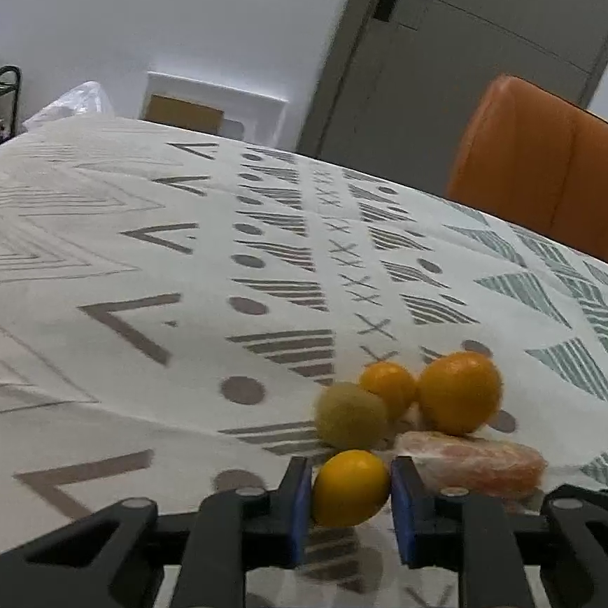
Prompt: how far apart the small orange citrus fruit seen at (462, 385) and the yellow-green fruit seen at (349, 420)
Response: 51 mm

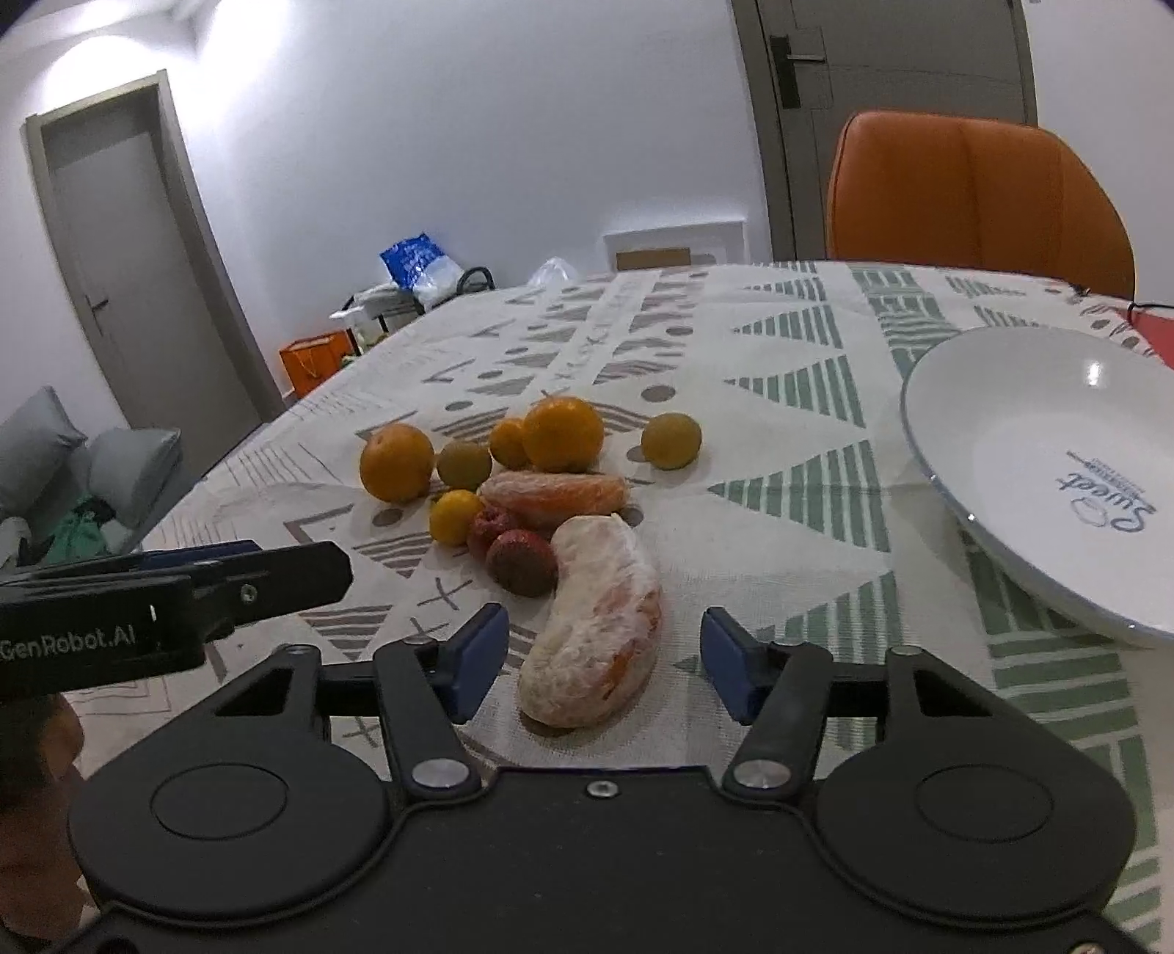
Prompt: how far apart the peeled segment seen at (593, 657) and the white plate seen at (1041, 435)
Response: 226 mm

